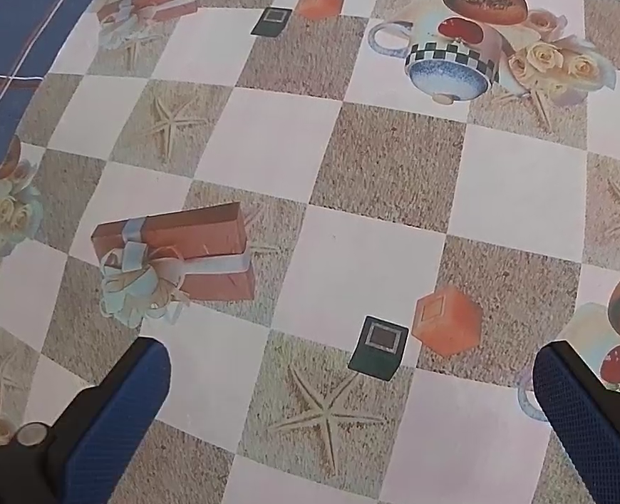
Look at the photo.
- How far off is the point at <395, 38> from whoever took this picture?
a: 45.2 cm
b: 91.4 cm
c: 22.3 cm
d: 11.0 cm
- c
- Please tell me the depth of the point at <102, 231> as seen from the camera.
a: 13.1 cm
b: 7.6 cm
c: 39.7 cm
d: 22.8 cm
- d
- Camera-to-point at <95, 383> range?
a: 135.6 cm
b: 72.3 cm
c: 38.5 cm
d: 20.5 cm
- d
